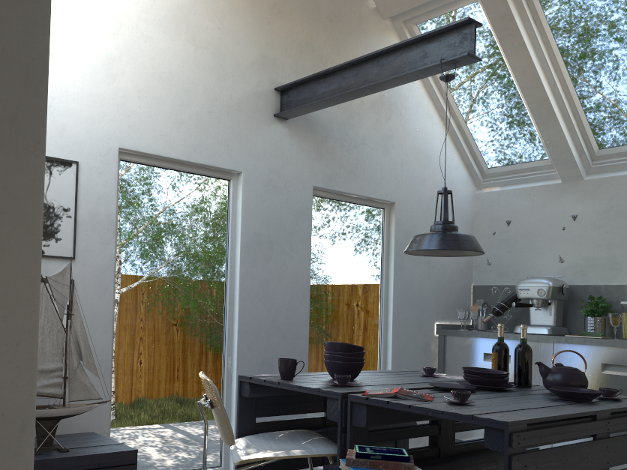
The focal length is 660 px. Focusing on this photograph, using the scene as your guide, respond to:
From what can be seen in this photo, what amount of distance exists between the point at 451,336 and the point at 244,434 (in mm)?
2950

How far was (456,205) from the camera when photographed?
6.46m

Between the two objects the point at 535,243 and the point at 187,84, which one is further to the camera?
the point at 535,243

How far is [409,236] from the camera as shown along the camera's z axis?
5.94 m

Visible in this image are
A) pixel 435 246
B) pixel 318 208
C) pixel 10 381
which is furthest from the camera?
pixel 318 208

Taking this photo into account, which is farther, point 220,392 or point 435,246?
point 220,392

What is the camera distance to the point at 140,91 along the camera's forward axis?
13.5 feet

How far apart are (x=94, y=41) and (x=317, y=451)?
2695 mm

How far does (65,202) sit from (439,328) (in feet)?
12.0

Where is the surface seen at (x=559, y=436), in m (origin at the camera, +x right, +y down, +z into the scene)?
(0.95, 0.79, 2.70)

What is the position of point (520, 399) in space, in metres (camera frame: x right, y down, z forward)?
(0.96, 0.78, 3.22)

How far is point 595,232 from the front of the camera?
5.85 metres

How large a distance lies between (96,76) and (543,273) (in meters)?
4.16

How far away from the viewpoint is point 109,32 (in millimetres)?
3993

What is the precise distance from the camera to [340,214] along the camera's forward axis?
17.9 feet

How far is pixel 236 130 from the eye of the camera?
4.65 m

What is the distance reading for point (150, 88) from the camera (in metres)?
4.17

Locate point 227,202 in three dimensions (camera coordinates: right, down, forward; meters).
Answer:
(-0.61, -0.23, 4.67)

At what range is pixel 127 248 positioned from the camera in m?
4.07

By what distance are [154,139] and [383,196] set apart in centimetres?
224

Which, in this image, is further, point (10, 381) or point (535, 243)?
point (535, 243)

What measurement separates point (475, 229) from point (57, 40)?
4.30 m

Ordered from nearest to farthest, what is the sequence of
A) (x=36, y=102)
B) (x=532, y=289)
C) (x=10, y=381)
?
(x=10, y=381) → (x=36, y=102) → (x=532, y=289)
